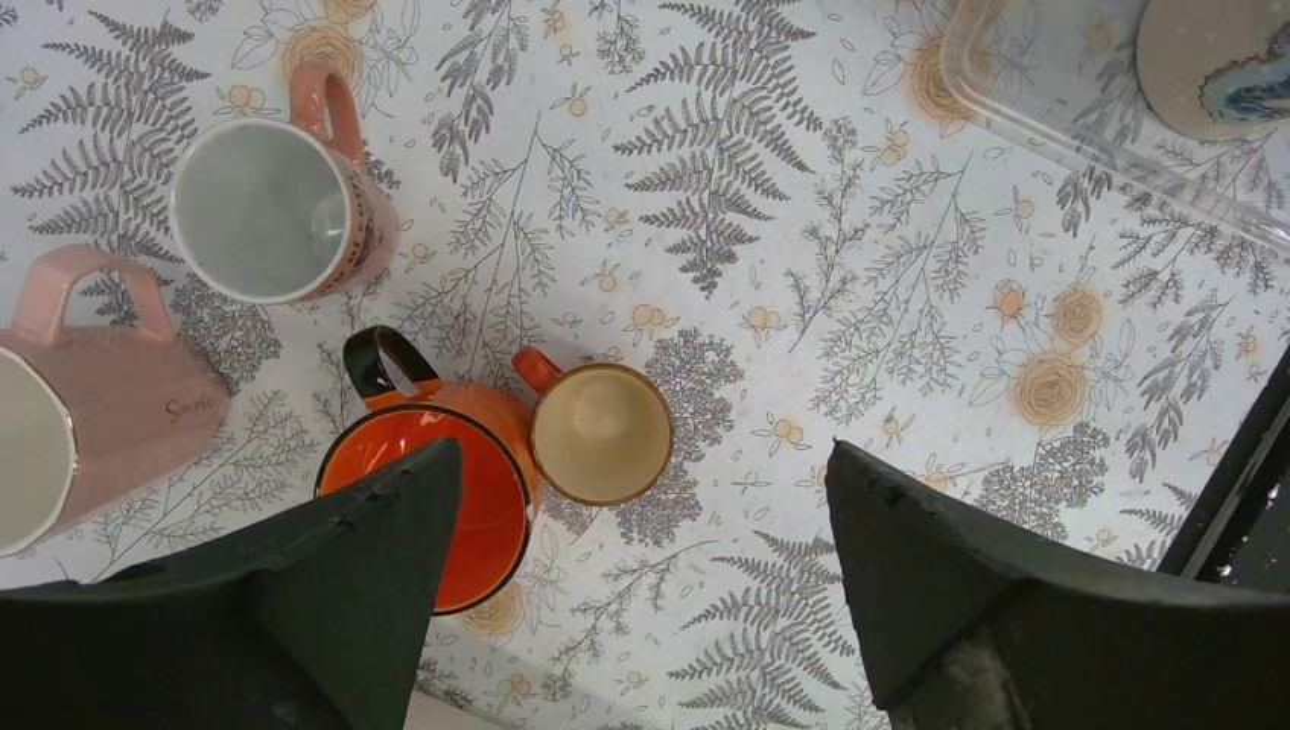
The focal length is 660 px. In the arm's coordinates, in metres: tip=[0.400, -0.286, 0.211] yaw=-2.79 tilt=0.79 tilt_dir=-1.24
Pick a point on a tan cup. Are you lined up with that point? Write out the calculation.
Tan cup: at (601, 434)
Where the gripper would land, going straight down: (634, 388)
Error right in the image ≈ -0.014 m
Error up in the image ≈ -0.021 m
Image right, in the arm's axes = (cos(yaw), sin(yaw)) = (cos(-2.79), sin(-2.79)) = (-0.939, -0.344)
Image up, in the arm's axes = (-sin(yaw), cos(yaw)) = (0.344, -0.939)
Move = error right × image right + error up × image up = -0.014 × (-0.939, -0.344) + (-0.021) × (0.344, -0.939) = (0.006, 0.025) m
Target = tip + move = (0.400, -0.286) + (0.006, 0.025) = (0.406, -0.261) m
Distance to move = √(0.006² + 0.025²) = 0.026 m
Lined up (within 0.02 m)? 0.026 ≥ 0.02, so no
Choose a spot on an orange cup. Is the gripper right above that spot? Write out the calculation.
Orange cup: at (486, 488)
Where the gripper would land, going straight down: (634, 388)
Error right in the image ≈ -0.064 m
Error up in the image ≈ -0.043 m
Image right, in the arm's axes = (cos(yaw), sin(yaw)) = (cos(-2.79), sin(-2.79)) = (-0.939, -0.344)
Image up, in the arm's axes = (-sin(yaw), cos(yaw)) = (0.344, -0.939)
Move = error right × image right + error up × image up = -0.064 × (-0.939, -0.344) + (-0.043) × (0.344, -0.939) = (0.045, 0.062) m
Target = tip + move = (0.400, -0.286) + (0.045, 0.062) = (0.445, -0.224) m
Distance to move = √(0.045² + 0.062²) = 0.077 m
Lined up (within 0.02 m)? 0.077 ≥ 0.02, so no
